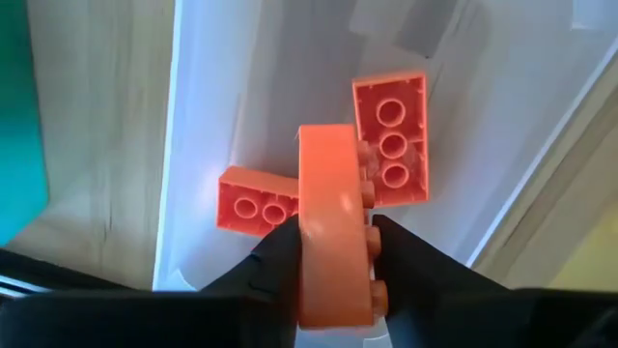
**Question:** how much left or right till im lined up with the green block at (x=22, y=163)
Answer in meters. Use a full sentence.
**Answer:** With respect to the gripper tips, the lateral displacement of the green block at (x=22, y=163) is 0.185m left.

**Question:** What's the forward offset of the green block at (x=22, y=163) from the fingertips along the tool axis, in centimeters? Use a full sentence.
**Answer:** In the pointing direction, the distance still to close between the jaws and the green block at (x=22, y=163) is 8.2cm.

